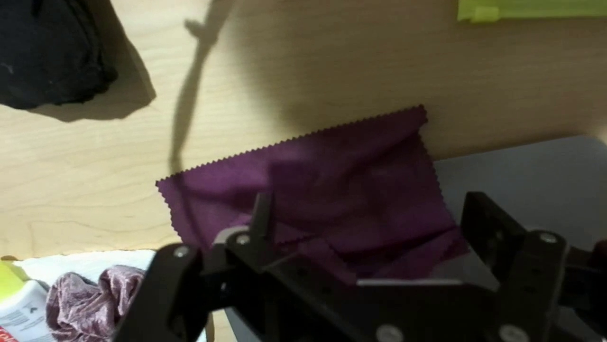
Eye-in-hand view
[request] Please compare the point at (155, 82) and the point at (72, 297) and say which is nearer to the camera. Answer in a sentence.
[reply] For the point at (155, 82) versus the point at (72, 297), closer to the camera is the point at (155, 82).
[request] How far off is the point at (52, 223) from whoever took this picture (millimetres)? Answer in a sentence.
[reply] The camera is separated from the point at (52, 223) by 251 millimeters.
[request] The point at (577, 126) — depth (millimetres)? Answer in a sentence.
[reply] The distance between the lens and the point at (577, 126) is 183 millimeters.
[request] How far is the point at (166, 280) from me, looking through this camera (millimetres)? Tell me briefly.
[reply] The depth at the point at (166, 280) is 94 millimeters.
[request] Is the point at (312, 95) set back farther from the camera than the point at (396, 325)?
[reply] Yes
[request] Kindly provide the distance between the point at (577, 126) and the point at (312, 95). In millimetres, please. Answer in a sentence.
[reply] distance from the point at (577, 126) to the point at (312, 95) is roughly 140 millimeters
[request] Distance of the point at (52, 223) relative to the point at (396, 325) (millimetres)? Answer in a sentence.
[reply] The 3D distance between the point at (396, 325) and the point at (52, 223) comes to 269 millimeters.
